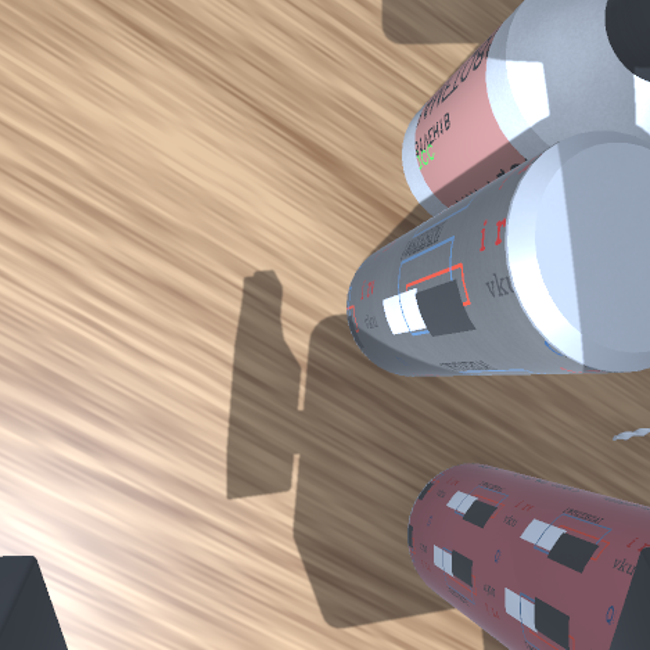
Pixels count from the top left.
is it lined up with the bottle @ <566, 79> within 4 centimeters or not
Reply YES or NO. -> NO
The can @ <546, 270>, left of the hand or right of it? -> right
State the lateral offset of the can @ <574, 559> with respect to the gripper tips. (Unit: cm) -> 5.6 centimeters to the right
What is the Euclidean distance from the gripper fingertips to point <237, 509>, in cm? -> 14.6 centimeters
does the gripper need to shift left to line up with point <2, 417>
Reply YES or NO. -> YES
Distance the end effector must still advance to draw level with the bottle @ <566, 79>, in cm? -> 12.1 centimeters
